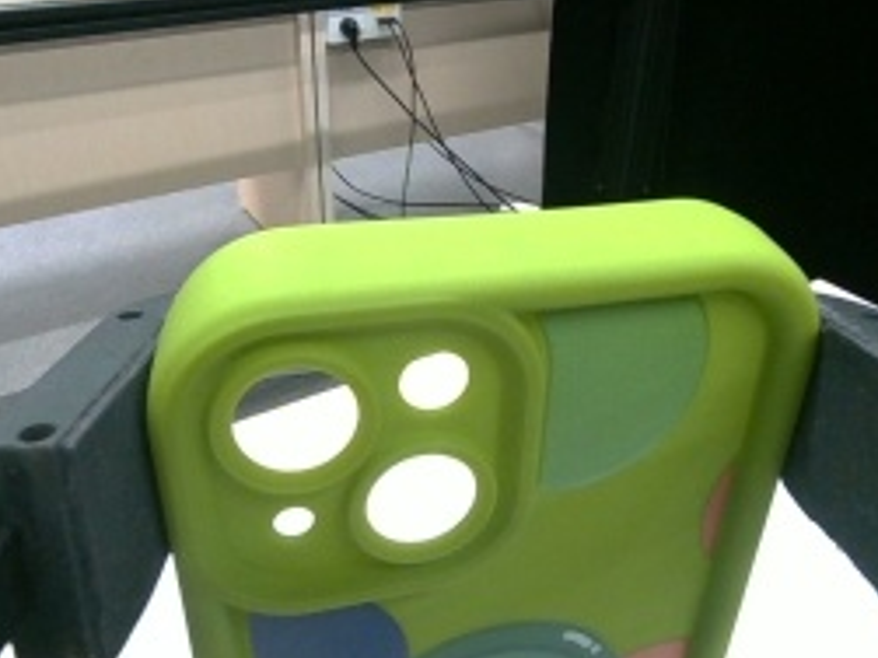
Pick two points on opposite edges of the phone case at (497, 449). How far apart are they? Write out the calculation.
Real size ≈ 7.2 cm
Edge pixels: (155, 449), (785, 449)
Size in the image = 785 − 155 = 630 px
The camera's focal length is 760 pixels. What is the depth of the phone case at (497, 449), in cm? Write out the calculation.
Depth = focal length × real size ÷ size in the image = 760 × 7.2 ÷ 630 = 8.7 cm
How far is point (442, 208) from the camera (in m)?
2.203
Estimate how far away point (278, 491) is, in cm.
7.9
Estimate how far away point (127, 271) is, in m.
1.995
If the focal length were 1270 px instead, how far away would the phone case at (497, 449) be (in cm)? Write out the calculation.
Depth = focal length × real size ÷ size in the image = 1270 × 7.2 ÷ 630 = 14.5 cm
